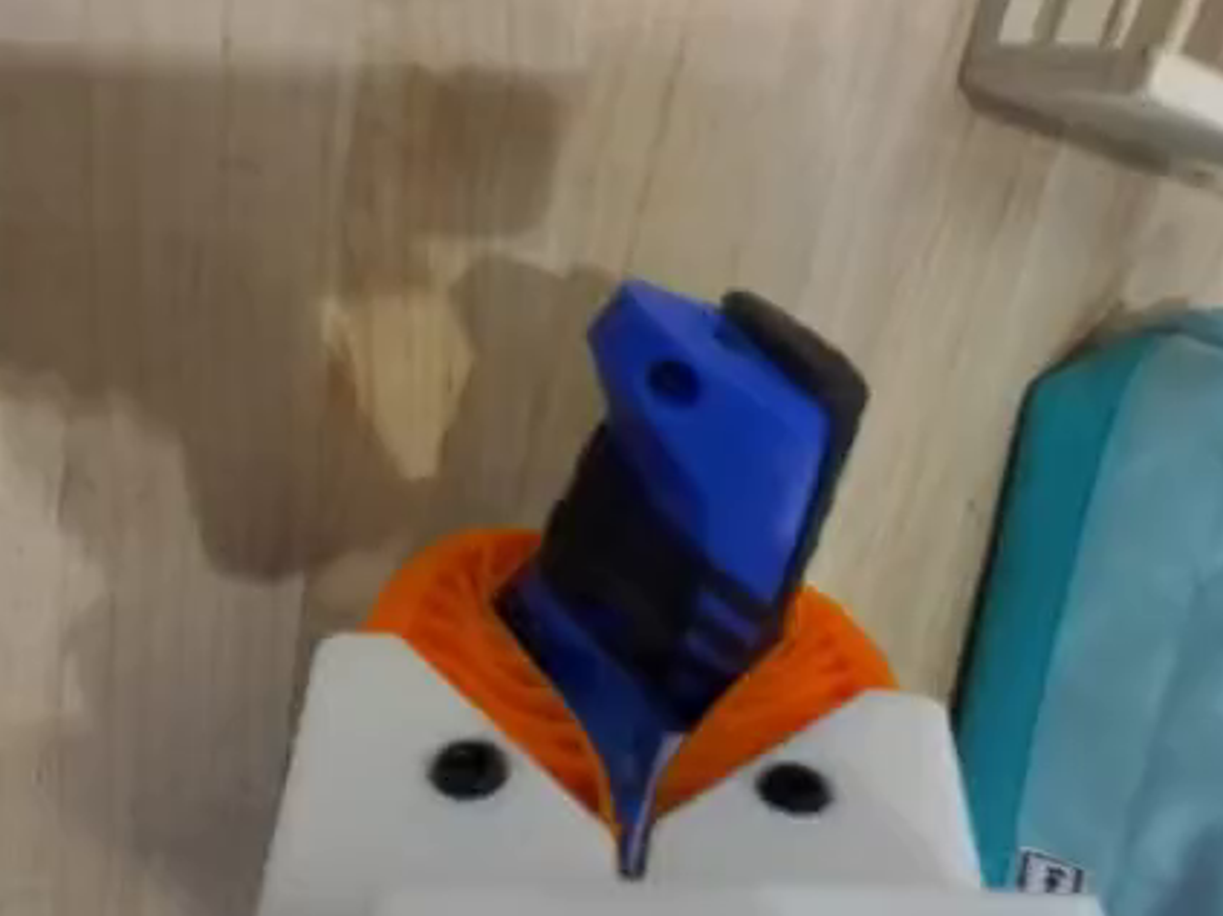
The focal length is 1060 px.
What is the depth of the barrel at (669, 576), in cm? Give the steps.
Physical size ≈ 4.1 cm
Edge pixels: (544, 531), (786, 619)
Size in the image = √((786 − 544)² + (619 − 531)²) = 258 px
Distance = focal length × physical size / size in the image = 1060 × 4.1 / 258 = 16.8 cm
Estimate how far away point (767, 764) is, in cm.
14.7
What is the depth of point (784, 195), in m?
0.241
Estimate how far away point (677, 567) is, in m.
0.165
